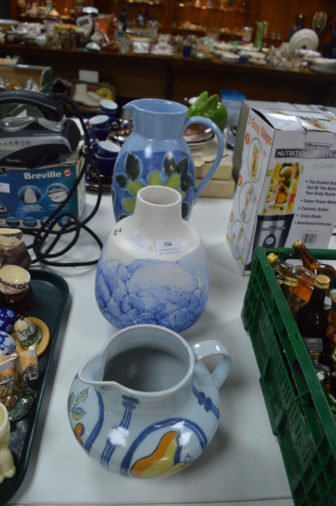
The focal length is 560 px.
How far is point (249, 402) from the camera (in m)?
0.92
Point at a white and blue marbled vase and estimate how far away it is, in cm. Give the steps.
Location: (150, 270)
Edges: (148, 322), (159, 186)
Apparent size = sqrt((159 - 148)^2 + (322 - 186)^2) = 136 px
Actual size ≈ 21.4 cm
Distance = focal length * actual size / apparent size = 560 * 21.4 / 136 = 88.1 cm
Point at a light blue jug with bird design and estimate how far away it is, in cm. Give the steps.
Location: (158, 155)
Edges: (117, 221), (182, 105)
Apparent size = sqrt((182 - 117)^2 + (221 - 105)^2) = 133 px
Actual size ≈ 25.5 cm
Distance = focal length * actual size / apparent size = 560 * 25.5 / 133 = 107.4 cm
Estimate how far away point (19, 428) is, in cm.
82.7
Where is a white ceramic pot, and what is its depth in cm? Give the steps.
Location: (148, 402)
Edges: (83, 448), (224, 346)
Apparent size = sqrt((224 - 83)^2 + (448 - 346)^2) = 174 px
Actual size ≈ 22.9 cm
Distance = focal length * actual size / apparent size = 560 * 22.9 / 174 = 73.7 cm
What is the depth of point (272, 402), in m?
0.89
